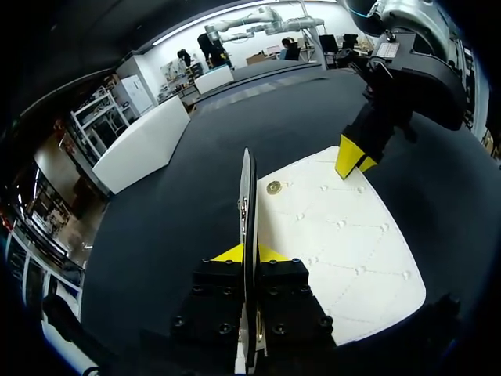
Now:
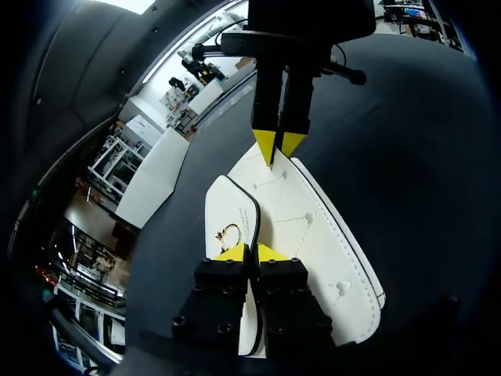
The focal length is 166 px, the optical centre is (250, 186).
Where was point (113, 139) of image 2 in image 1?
[103, 91]
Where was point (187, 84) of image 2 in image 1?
[193, 61]
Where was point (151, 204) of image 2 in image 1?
[137, 171]
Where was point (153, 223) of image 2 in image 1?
[136, 194]
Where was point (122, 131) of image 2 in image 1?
[115, 85]
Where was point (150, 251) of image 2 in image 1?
[128, 224]
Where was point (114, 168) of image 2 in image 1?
[95, 121]
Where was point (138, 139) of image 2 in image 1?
[128, 99]
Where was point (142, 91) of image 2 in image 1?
[148, 52]
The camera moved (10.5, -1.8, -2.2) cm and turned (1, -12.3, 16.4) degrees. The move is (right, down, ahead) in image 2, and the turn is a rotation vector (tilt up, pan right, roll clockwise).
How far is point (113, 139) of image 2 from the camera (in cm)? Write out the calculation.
In image 1: (103, 91)
Lens distortion: too large to triangulate
Depth ≈ 331.9 cm
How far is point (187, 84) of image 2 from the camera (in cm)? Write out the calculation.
In image 1: (193, 61)
Lens distortion: too large to triangulate
Depth ≈ 451.1 cm
